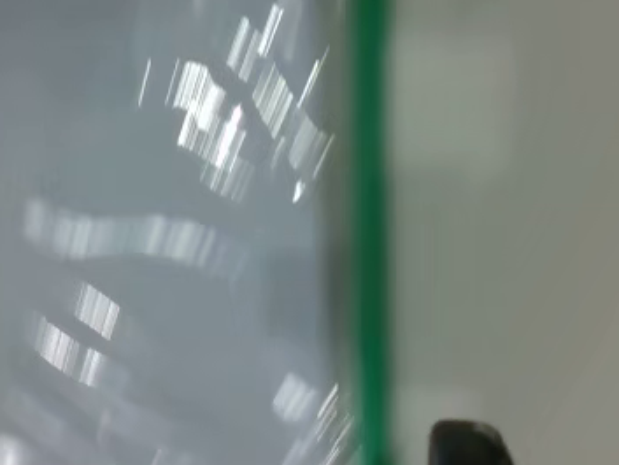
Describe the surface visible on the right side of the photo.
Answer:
plain, pale grey surface
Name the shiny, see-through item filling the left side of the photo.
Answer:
clear plastic, likely a bag
Less than 41 cm between the lens and the spot at (579, 92)?
Answer:
Yep.
For the log: distance between the zipper at (370, 164) and the spot at (279, 360)? A rough figure will do. Tell me briefly.
Answer:
Roughly 6 cm in a straight line.
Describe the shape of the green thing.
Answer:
long, straight, narrow strip
